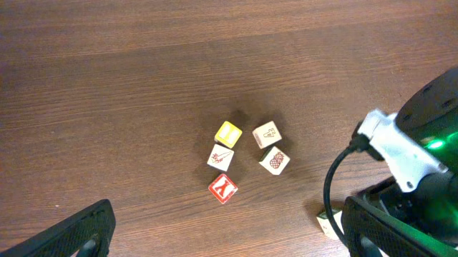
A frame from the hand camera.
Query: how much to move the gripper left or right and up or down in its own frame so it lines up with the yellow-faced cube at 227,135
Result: Shift 0.3 cm left and 8.5 cm down.
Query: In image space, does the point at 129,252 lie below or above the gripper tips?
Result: In the image, the point at 129,252 is below the gripper tips.
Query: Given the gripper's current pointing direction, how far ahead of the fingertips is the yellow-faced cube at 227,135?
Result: 22.8 cm or so.
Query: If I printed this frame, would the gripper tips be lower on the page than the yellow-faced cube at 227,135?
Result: Yes.
